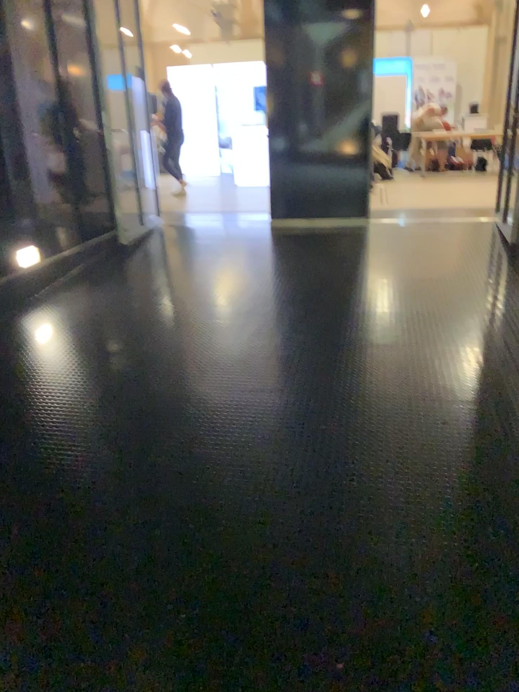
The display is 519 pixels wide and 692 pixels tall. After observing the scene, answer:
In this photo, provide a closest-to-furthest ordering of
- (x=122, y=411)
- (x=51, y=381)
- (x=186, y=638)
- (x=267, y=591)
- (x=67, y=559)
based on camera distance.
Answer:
(x=186, y=638), (x=267, y=591), (x=67, y=559), (x=122, y=411), (x=51, y=381)

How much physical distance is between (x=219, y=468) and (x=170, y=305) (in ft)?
6.71

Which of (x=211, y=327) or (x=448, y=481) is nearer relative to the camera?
(x=448, y=481)

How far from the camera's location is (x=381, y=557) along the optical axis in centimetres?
192

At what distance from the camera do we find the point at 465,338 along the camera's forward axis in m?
3.43

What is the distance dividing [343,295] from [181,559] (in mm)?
2658

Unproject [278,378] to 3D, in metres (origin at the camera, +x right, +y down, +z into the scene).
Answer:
(0.10, 0.19, 3.11)

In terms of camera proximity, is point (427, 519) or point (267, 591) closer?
point (267, 591)

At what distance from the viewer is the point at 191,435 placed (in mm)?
2648

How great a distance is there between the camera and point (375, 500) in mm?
2184

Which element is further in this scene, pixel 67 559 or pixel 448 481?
pixel 448 481

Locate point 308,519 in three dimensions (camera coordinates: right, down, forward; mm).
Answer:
(174, 640, 2105)

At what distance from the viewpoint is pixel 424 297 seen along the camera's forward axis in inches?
161

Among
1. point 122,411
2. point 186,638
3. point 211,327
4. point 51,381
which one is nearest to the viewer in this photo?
point 186,638

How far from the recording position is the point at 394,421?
2666mm

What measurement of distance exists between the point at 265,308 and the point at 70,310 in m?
1.47

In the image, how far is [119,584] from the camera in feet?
6.14

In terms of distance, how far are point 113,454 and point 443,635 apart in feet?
4.99

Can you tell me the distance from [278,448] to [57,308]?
258cm

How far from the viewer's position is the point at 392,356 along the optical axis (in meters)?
3.27

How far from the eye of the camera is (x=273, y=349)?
136 inches

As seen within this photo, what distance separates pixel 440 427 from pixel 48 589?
1719mm

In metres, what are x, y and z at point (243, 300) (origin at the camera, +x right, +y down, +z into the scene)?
(-0.13, -0.32, 4.23)
